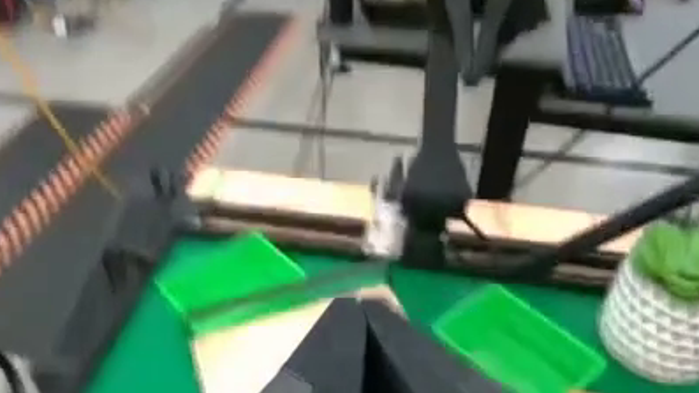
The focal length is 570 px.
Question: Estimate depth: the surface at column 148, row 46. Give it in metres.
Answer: 3.354

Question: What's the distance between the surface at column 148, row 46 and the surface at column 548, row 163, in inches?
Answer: 91.6

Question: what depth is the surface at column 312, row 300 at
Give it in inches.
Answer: 22.0

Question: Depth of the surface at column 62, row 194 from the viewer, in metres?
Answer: 2.203

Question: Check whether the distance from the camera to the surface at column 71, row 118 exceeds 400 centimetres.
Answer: No.

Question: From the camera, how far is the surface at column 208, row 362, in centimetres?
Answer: 48.1

